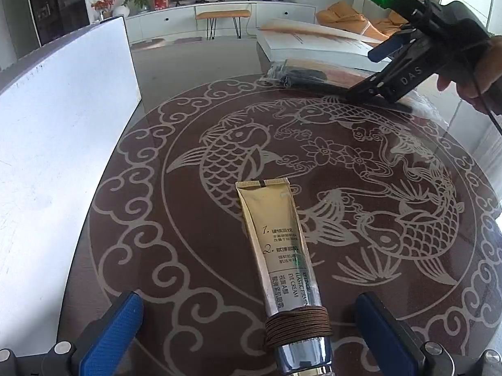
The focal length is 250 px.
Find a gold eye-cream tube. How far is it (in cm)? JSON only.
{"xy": [284, 262], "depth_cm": 12.0}
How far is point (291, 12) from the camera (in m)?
1.924
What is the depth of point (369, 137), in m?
0.209
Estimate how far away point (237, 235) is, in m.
0.149
